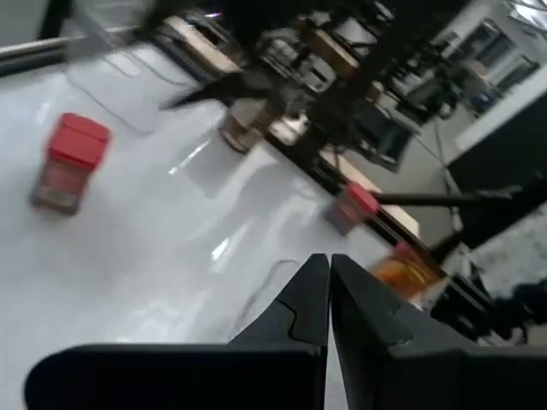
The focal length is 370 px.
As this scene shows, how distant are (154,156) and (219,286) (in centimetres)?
20.8

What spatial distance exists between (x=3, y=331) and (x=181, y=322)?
0.152 m

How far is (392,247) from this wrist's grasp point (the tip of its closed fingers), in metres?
0.705

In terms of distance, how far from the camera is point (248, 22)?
11.39 inches

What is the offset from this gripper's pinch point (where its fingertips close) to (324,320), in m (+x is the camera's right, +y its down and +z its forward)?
(-0.008, 0.001, -0.043)

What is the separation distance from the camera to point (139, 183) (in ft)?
1.588

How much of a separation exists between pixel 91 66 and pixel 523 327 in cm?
96.9

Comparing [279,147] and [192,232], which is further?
[279,147]

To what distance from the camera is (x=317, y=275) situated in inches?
3.43

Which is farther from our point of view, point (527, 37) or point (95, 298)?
point (527, 37)

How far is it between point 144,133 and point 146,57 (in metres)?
0.199

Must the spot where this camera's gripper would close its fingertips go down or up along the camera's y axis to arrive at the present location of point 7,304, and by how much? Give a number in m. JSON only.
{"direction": "down", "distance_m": 0.064}

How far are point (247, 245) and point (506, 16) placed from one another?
16.515 feet

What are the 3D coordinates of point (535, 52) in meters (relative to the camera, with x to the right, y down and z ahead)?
(2.965, -1.727, 3.970)

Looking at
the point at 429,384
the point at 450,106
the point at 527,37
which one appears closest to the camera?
the point at 429,384

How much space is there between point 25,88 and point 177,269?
0.293m

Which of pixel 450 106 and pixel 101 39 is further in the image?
pixel 450 106

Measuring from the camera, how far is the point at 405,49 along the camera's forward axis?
0.560 meters

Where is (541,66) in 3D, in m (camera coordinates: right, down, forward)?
(2.992, -1.546, 3.898)

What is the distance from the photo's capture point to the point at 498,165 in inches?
137.29

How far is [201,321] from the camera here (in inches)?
16.34

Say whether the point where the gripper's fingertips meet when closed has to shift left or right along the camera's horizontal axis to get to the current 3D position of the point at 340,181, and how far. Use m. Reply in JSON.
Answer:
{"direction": "right", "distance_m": 0.124}

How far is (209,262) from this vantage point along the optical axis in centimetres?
47.2

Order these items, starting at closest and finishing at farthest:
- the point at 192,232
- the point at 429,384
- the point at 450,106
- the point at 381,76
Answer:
the point at 429,384 → the point at 192,232 → the point at 381,76 → the point at 450,106

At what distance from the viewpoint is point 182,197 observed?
513mm

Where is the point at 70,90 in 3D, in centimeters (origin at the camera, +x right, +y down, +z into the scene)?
(-27.1, -15.3, 51.1)

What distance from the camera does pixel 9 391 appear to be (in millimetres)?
289
